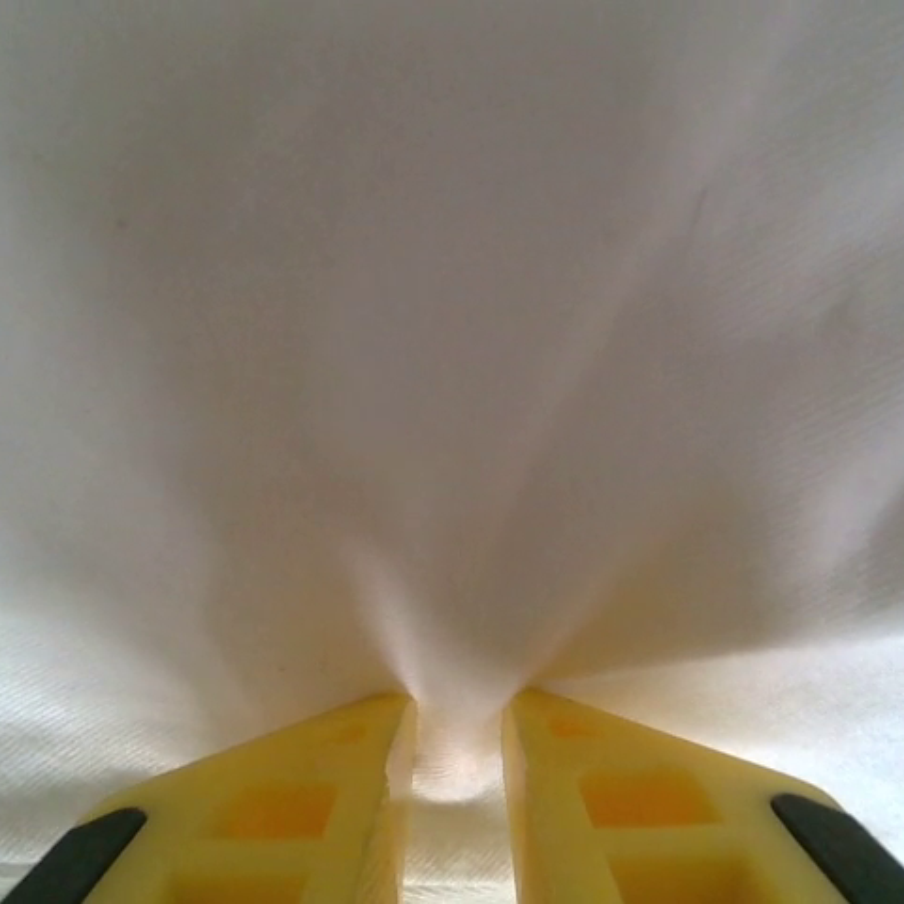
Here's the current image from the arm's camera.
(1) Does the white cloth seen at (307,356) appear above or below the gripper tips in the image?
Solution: above
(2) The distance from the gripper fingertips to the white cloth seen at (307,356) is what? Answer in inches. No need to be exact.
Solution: 2
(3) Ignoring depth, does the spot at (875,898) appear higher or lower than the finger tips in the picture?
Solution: lower
